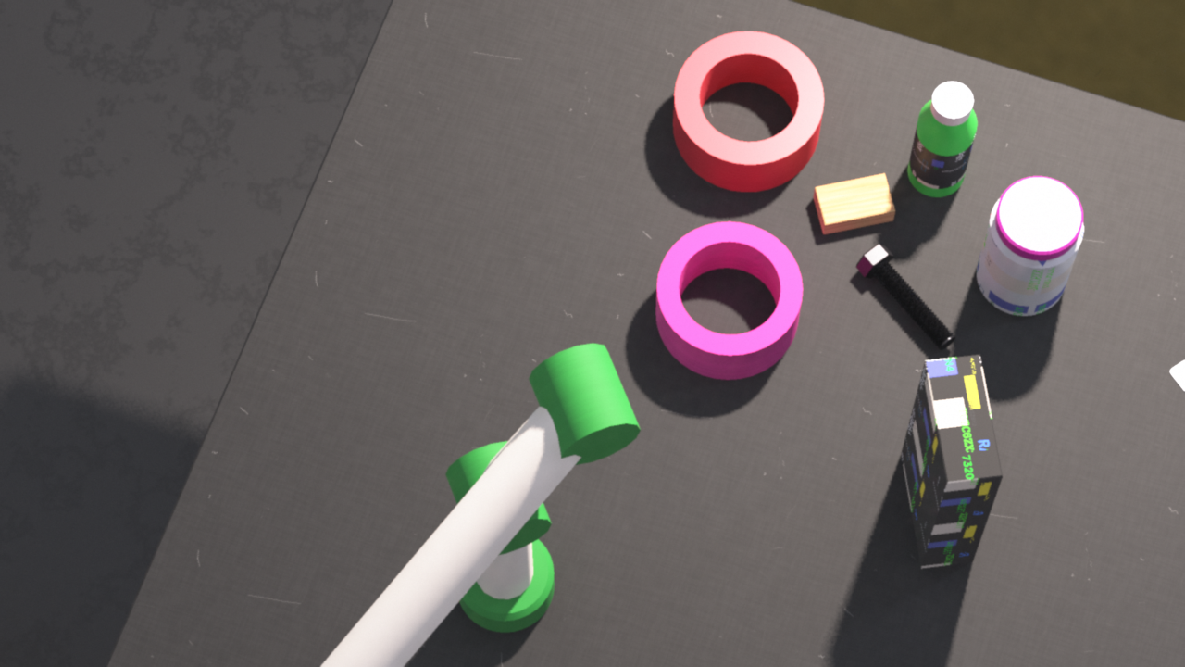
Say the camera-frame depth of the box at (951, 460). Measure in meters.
2.11
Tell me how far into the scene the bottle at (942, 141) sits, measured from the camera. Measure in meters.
2.31
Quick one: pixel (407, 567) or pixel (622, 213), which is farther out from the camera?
pixel (622, 213)
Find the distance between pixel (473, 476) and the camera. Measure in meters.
2.08
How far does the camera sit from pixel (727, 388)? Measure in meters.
2.33
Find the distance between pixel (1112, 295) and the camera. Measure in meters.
2.36
